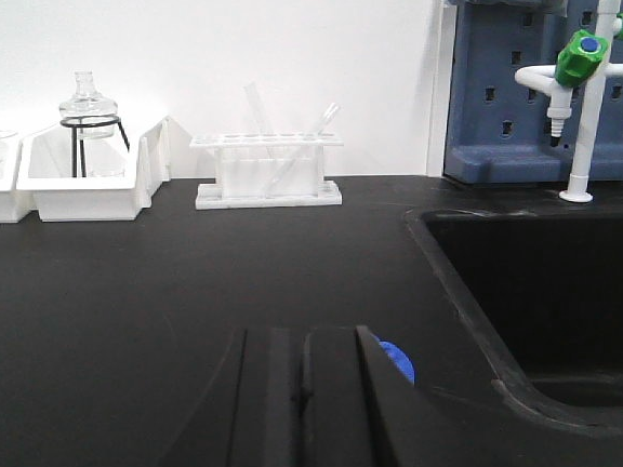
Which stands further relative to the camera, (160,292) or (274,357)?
(160,292)

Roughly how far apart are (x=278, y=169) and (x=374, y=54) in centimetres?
26.1

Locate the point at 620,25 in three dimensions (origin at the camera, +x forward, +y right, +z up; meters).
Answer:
(0.703, 0.397, 0.269)

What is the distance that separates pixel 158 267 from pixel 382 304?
0.254 meters

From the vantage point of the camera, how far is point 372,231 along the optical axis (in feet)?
2.291

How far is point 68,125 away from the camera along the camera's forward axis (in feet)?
2.404

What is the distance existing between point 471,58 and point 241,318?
607 mm

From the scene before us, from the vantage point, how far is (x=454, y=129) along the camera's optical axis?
91.0 centimetres

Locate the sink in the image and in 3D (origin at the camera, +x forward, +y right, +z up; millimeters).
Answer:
[539, 295], at (786, 326, -89)

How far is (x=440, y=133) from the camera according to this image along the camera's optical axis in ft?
3.049

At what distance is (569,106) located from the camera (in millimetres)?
610

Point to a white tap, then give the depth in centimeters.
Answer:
(584, 133), 77.9 centimeters

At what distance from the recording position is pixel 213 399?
0.399 feet

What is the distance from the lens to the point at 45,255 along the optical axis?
631mm

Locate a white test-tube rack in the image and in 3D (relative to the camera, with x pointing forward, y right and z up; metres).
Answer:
(269, 175), at (0.804, -0.061, 0.087)

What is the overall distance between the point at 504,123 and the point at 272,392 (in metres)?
0.915

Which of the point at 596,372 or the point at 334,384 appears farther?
the point at 596,372

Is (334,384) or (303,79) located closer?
(334,384)

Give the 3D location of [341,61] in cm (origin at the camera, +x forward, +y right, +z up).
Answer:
(88.1, 5.0, 28.3)

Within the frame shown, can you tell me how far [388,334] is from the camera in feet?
1.530
